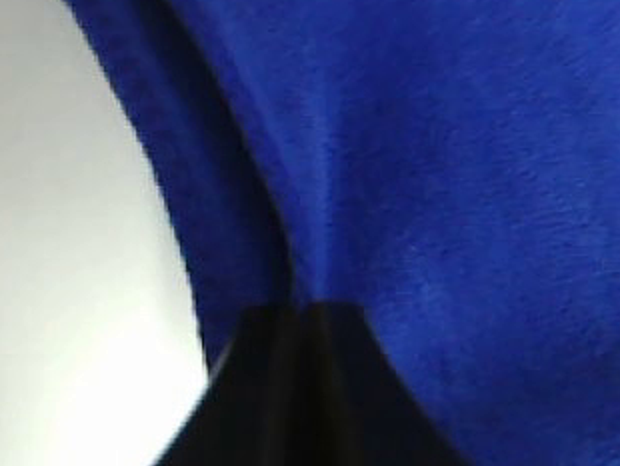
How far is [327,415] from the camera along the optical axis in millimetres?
94

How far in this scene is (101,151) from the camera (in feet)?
0.562

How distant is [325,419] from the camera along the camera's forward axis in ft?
0.311

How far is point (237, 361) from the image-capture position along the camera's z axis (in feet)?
0.336

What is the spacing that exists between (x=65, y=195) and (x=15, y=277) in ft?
0.055

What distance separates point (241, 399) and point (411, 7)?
0.300 ft

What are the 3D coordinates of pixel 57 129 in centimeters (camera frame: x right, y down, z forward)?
(-4.3, -1.8, 16.7)

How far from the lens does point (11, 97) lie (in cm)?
16.2

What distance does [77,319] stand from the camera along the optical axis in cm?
18.1

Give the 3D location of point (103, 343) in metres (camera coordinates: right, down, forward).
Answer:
(-0.038, 0.020, 0.185)

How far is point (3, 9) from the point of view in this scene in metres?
0.156

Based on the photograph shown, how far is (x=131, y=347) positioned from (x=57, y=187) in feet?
0.115

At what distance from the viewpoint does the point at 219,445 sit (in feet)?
0.288

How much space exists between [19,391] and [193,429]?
10.1 cm
